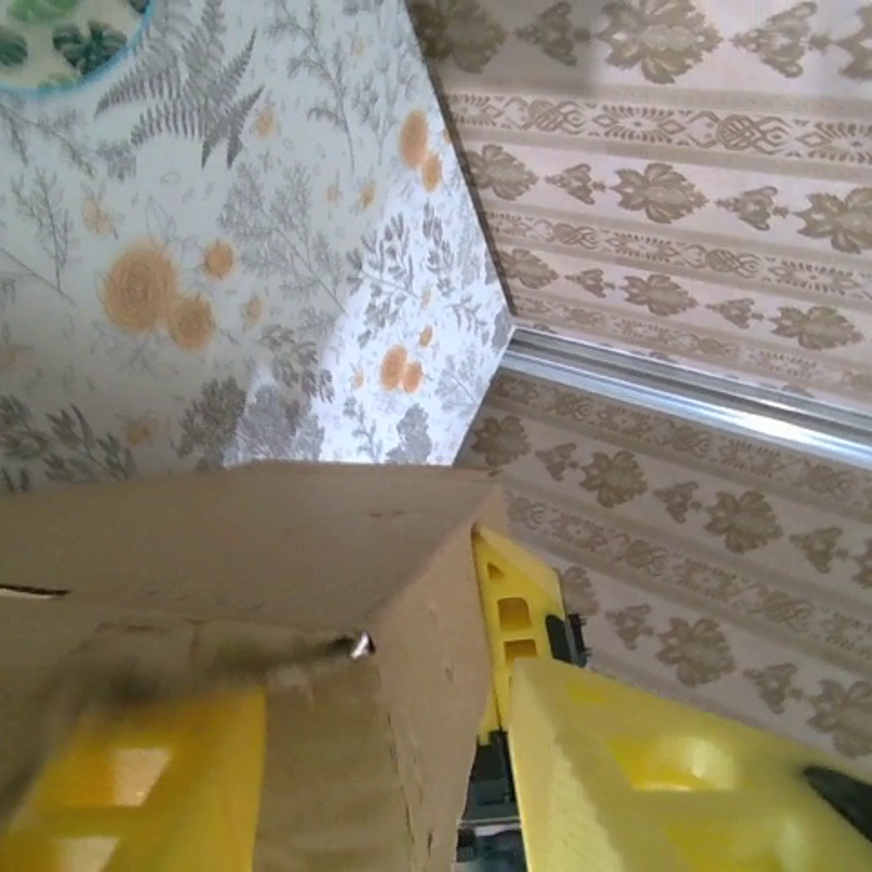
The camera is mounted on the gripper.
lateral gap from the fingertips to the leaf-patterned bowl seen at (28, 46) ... 122 mm to the left
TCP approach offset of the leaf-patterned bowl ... 206 mm
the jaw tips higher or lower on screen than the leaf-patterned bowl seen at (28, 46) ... lower
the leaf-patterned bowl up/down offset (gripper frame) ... 88 mm up
